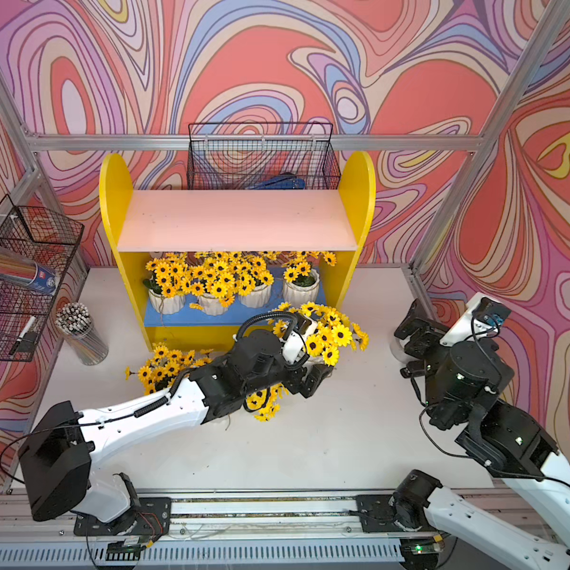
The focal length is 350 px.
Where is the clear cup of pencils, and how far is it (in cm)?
(74, 321), 84.9 cm
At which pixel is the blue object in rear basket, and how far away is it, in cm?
(287, 181), 90.4 cm
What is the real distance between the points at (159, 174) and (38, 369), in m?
0.656
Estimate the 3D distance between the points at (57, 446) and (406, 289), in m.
1.107
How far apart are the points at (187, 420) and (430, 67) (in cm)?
93.2
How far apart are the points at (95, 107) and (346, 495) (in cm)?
109.8
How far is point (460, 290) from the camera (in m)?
1.032
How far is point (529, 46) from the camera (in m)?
0.760
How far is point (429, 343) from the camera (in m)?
0.544
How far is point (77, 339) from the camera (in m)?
0.889
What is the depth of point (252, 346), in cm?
55.1
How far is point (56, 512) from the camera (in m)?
0.432
